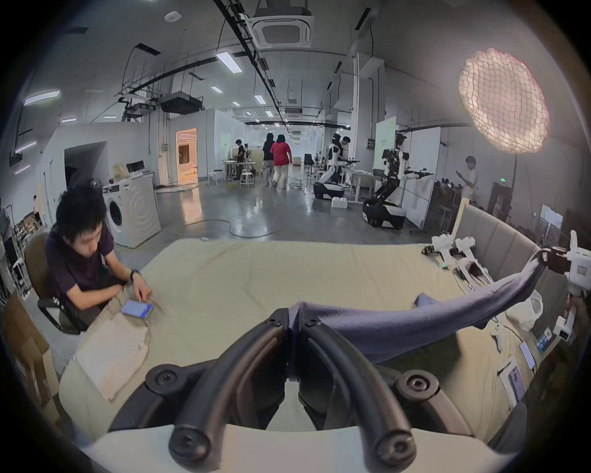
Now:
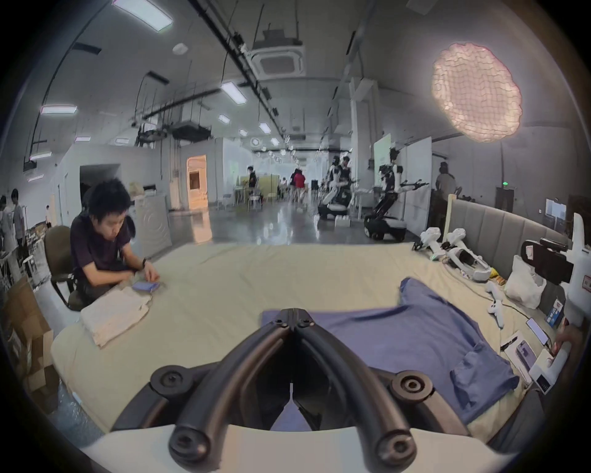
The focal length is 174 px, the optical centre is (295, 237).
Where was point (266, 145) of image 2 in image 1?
[259, 117]
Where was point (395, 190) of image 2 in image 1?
[398, 177]
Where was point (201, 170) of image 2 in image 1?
[191, 143]
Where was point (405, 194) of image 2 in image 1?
[406, 180]
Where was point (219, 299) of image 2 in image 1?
[228, 330]
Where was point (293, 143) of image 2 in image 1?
[288, 116]
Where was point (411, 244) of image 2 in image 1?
[421, 247]
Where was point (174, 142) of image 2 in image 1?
[163, 114]
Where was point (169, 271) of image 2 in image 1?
[162, 285]
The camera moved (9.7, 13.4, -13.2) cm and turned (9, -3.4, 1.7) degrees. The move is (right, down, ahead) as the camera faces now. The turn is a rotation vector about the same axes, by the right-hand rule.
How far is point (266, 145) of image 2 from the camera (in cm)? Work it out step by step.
In image 1: (259, 117)
Lens distortion: too large to triangulate
Depth: about 702.0 cm
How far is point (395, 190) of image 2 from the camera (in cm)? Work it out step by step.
In image 1: (398, 177)
Lens distortion: too large to triangulate
Depth: about 239.1 cm
